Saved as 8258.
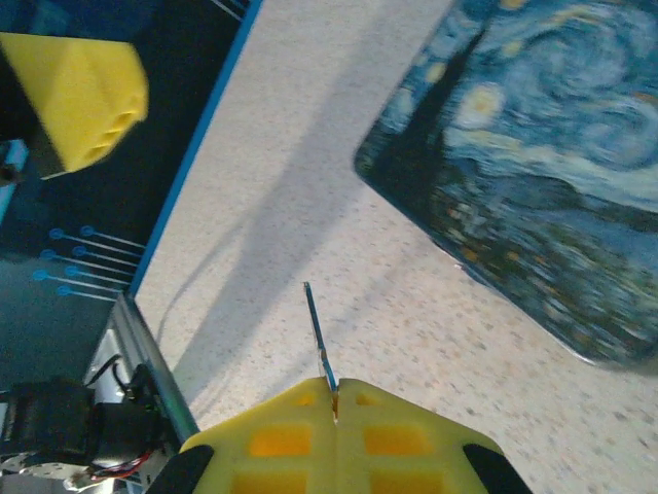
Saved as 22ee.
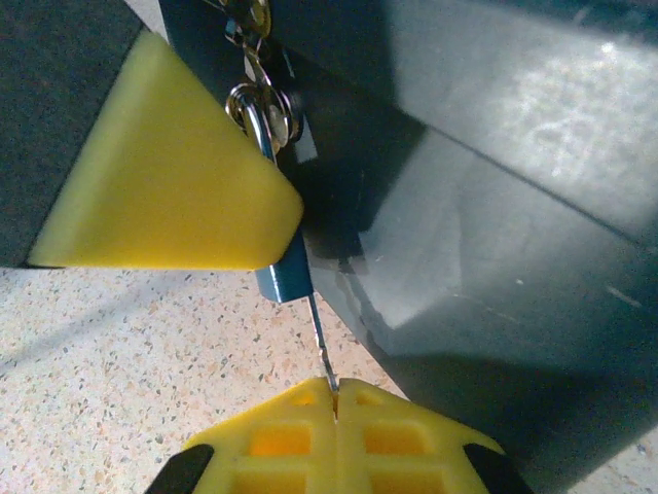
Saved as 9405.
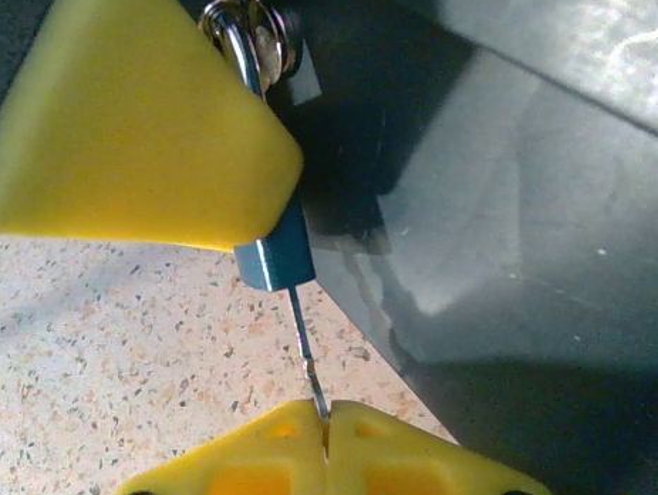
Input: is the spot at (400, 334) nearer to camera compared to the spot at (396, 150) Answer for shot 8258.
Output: No.
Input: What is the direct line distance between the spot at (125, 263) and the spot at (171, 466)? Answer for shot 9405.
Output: They're about 0.157m apart.
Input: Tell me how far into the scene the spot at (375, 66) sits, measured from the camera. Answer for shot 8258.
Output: Looks like 0.373m.
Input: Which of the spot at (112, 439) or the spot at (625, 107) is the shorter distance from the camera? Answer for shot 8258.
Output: Looks like the spot at (625, 107).
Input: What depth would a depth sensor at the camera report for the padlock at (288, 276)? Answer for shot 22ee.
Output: The camera is 0.080m from the padlock at (288, 276).
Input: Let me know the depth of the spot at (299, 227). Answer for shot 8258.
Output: It's roughly 0.388m from the lens.
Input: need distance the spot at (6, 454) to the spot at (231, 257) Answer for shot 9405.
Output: Straight line: 0.105m.
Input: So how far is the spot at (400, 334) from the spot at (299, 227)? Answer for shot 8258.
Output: I'd say 0.160m.
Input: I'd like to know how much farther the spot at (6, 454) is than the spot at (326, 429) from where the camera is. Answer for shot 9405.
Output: The spot at (6, 454) is 0.112m farther back.
